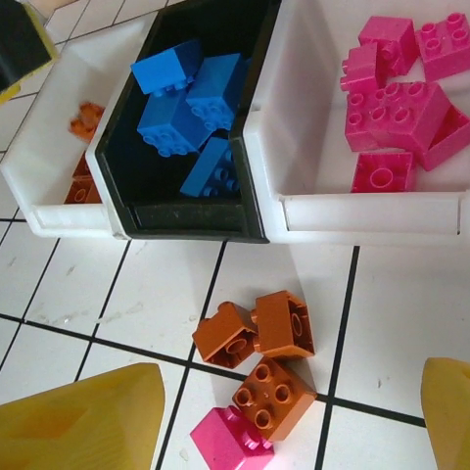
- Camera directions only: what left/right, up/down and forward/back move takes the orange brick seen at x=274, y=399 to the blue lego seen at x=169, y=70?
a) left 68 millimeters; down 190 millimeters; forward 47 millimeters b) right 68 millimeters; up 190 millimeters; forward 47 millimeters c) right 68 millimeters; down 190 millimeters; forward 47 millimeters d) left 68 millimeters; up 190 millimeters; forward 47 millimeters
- d)
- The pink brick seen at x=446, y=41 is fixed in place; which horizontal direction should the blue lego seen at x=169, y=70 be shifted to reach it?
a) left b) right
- b)
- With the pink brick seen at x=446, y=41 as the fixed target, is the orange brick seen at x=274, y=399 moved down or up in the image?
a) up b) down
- a)
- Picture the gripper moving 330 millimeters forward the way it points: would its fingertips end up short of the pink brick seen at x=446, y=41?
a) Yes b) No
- b)
